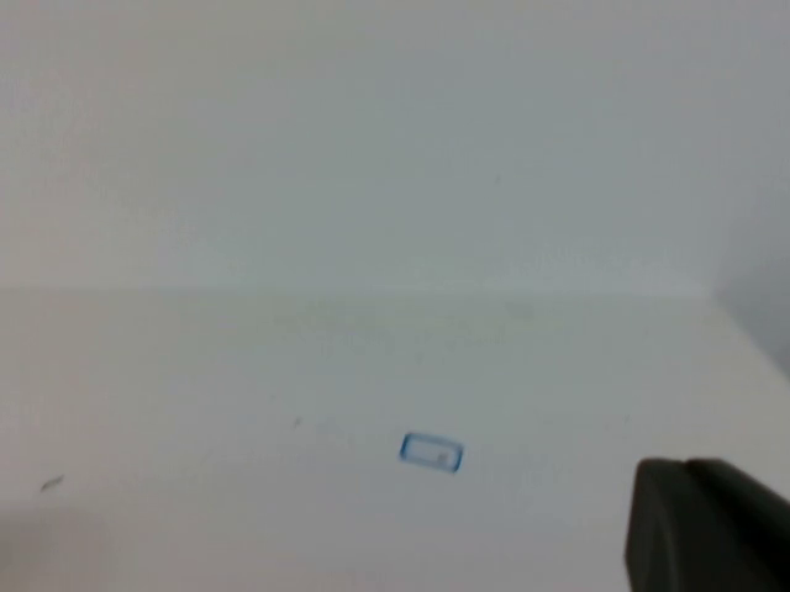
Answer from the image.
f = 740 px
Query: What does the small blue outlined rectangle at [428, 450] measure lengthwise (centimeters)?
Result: 3.7 centimeters
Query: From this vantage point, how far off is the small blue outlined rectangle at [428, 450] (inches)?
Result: 18.6 inches
